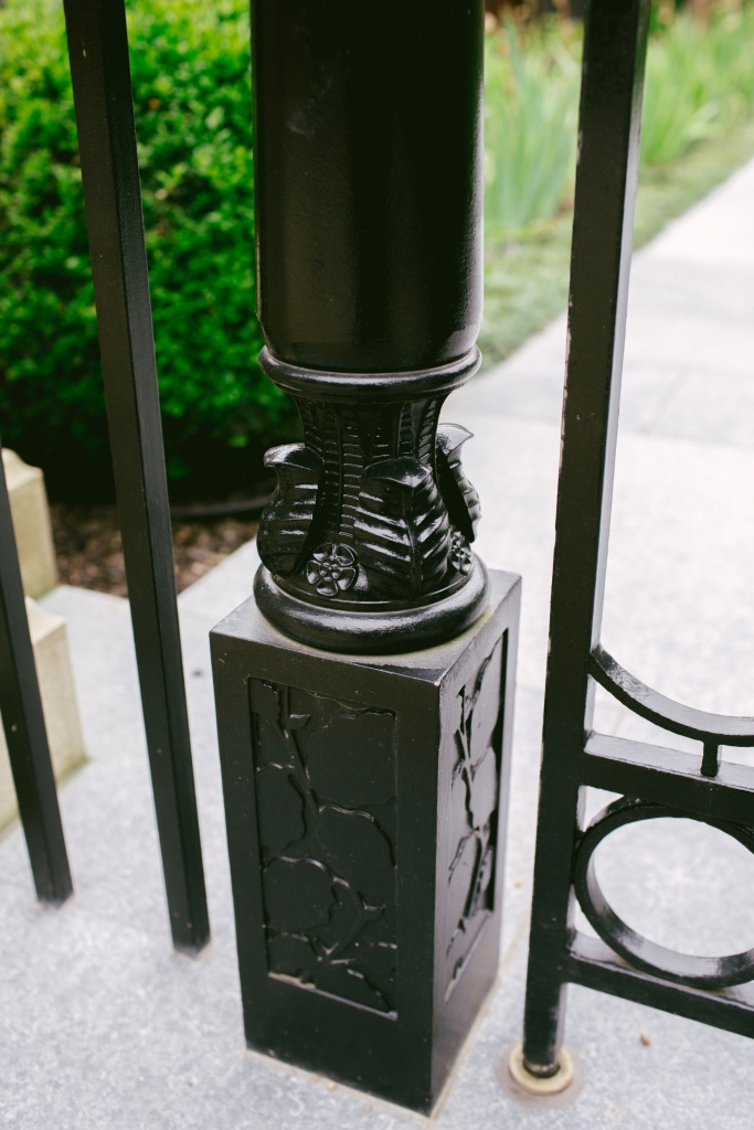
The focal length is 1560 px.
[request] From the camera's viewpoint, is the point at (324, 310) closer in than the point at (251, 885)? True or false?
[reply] True.
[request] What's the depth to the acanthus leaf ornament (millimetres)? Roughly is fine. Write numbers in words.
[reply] Eight hundred thirty-five millimetres.
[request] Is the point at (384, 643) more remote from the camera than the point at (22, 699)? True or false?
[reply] False.
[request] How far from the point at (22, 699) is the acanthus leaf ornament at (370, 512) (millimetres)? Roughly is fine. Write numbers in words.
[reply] Three hundred eighteen millimetres.
